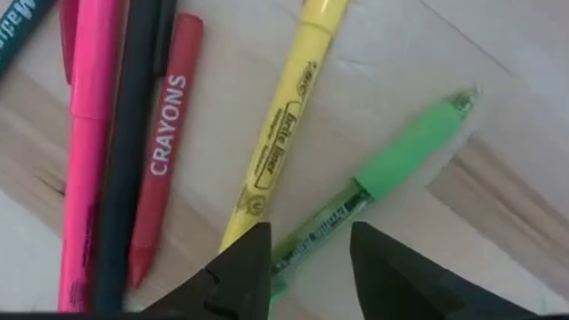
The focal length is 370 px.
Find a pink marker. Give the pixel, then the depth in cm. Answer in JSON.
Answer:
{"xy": [89, 115], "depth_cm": 11.2}

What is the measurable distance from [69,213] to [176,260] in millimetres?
37

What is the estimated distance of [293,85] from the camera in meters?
0.11

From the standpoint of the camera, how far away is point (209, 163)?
11.9 centimetres

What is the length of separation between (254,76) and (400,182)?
5.6cm

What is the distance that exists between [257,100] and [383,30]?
44 millimetres

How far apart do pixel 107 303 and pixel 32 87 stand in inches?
2.97

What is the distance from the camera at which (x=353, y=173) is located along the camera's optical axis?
0.380ft

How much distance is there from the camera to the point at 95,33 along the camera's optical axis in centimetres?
11.0

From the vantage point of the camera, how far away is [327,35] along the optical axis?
0.11 m

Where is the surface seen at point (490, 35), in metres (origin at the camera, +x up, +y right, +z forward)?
(0.037, 0.061, 0.111)

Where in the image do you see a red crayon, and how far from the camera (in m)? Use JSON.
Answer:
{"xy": [165, 137], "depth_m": 0.113}

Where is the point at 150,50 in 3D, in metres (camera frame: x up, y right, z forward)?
(0.033, -0.041, 0.112)

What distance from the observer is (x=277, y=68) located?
116 mm

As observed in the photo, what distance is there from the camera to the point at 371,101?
11.5 cm

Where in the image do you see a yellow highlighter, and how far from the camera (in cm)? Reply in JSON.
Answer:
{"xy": [293, 102], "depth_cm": 11.1}

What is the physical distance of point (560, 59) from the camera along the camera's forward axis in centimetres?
11.0

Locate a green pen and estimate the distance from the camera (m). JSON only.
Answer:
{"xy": [390, 161], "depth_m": 0.111}
